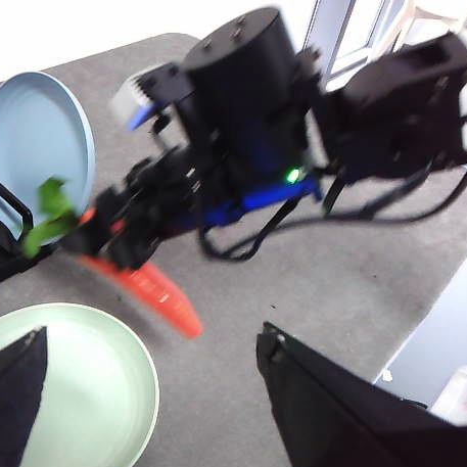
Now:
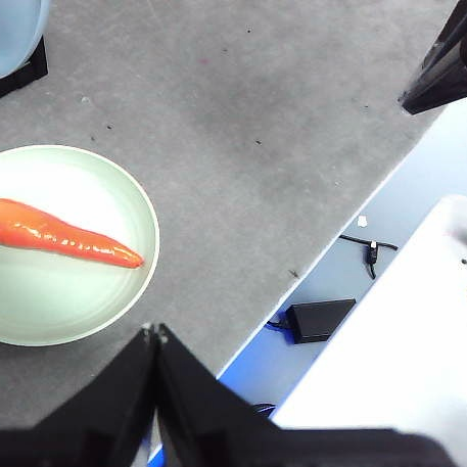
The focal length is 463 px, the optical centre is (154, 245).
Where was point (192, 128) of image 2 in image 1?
[211, 292]
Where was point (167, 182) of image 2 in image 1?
[186, 343]
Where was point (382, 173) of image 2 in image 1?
[395, 342]
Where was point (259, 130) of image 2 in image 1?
[273, 296]
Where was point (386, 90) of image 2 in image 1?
[392, 262]
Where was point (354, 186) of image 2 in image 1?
[368, 355]
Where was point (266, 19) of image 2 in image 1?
hidden
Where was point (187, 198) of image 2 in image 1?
[206, 361]
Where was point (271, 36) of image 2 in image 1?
hidden
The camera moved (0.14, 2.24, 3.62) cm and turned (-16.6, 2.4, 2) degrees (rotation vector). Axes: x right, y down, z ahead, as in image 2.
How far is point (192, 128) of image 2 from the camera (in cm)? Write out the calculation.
In image 1: (211, 292)
Lens distortion: small
Corrected for the turn = (211, 292) rotated by (16.6, -2.4, -2) degrees = (191, 155)
Shift in y = 155 - 128 = 27 px
Pixels from centre = 155 - 245 = -90 px
Depth = (focal length * move down - pixels from centre * move ahead) / shift = (463 * 2.24 - (-90) * 3.62) / 27 = (1037.12 - (-325.8)) / 27 = 1362.92 / 27 = 50.5 cm
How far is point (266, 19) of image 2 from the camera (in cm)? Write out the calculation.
In image 1: hidden, so can't triangulate
Depth ~ 61.3 cm
